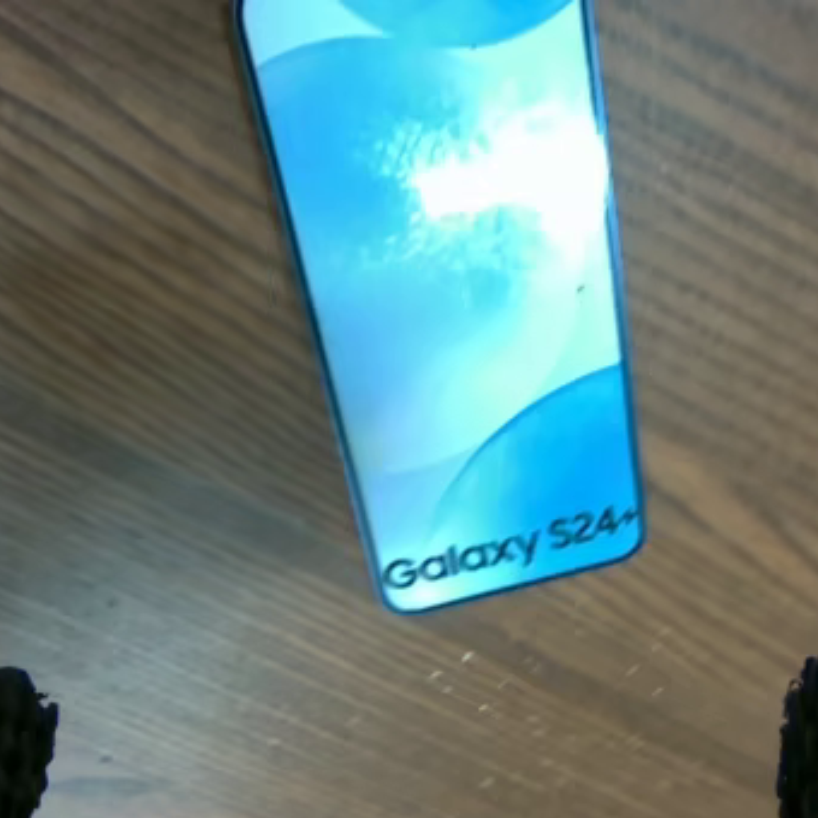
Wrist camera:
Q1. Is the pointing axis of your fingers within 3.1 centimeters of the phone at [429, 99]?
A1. nope

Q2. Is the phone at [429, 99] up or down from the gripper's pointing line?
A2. up

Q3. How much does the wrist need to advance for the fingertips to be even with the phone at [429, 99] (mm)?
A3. 115 millimeters

